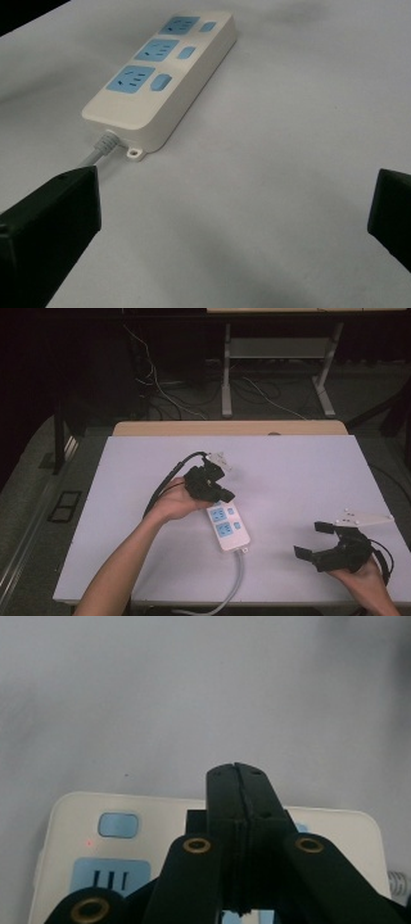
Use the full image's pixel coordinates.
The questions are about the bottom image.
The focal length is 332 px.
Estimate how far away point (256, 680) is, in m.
0.234
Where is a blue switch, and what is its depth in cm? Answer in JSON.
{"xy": [118, 825], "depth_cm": 15.8}
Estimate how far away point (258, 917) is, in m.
0.148
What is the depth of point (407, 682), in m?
0.250
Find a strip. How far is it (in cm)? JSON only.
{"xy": [110, 851], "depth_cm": 15.3}
